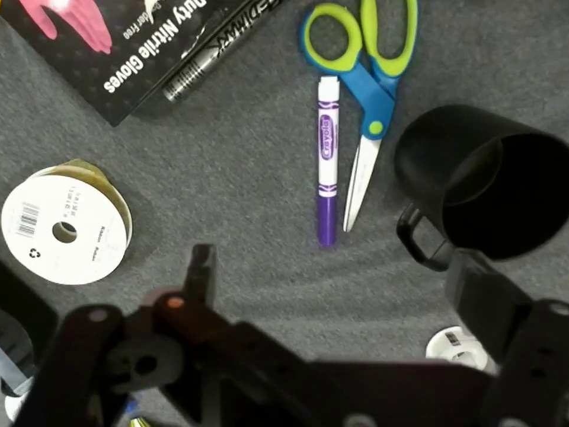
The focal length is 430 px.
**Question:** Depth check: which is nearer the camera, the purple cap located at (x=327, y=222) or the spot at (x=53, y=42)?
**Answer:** the spot at (x=53, y=42)

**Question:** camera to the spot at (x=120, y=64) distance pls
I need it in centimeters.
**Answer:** about 25.9 centimeters

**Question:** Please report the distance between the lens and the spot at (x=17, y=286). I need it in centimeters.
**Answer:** about 37.7 centimeters

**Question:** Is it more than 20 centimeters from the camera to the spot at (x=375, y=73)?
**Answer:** yes

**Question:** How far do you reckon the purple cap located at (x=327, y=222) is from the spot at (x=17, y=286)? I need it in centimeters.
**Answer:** about 28.3 centimeters

